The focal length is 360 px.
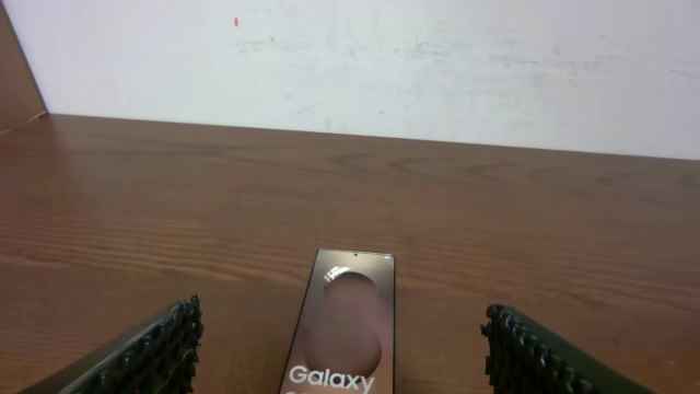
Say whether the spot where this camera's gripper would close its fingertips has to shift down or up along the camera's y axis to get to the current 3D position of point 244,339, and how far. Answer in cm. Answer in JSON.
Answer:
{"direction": "down", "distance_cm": 7.4}

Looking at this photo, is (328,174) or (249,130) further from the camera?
(249,130)

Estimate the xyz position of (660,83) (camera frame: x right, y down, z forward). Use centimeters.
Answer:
(49.1, -18.2, 56.3)

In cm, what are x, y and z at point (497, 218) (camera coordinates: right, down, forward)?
(17.4, 2.5, 42.8)

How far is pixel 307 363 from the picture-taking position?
25.0cm

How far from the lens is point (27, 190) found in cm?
41.2

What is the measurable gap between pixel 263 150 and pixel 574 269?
1.419 feet

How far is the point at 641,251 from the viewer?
1.292 ft

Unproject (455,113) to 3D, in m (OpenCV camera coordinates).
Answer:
(0.171, -0.141, 0.592)

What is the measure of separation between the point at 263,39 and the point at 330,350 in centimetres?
46.7

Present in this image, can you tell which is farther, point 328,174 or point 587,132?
point 587,132

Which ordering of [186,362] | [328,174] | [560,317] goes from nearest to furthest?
1. [186,362]
2. [560,317]
3. [328,174]

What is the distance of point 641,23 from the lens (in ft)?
1.695

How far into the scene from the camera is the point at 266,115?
1.979 ft

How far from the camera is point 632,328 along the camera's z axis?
11.86 inches

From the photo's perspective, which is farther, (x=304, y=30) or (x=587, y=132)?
(x=587, y=132)

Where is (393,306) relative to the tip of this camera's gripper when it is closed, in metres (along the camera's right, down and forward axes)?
(0.035, 0.057, 0.201)

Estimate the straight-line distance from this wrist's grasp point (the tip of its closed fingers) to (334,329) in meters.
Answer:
0.191

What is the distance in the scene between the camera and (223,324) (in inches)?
10.98

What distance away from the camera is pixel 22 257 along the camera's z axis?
32.4 centimetres

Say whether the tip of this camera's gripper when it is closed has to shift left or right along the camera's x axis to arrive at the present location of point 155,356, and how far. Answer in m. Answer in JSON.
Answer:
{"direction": "left", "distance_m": 0.040}

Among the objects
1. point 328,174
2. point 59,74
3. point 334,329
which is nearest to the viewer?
point 334,329

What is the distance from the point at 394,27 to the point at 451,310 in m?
0.412

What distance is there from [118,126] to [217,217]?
1.096 feet

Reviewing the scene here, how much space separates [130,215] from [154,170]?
0.335 ft

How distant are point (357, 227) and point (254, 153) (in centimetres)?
22.6

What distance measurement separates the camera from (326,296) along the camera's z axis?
0.301 m
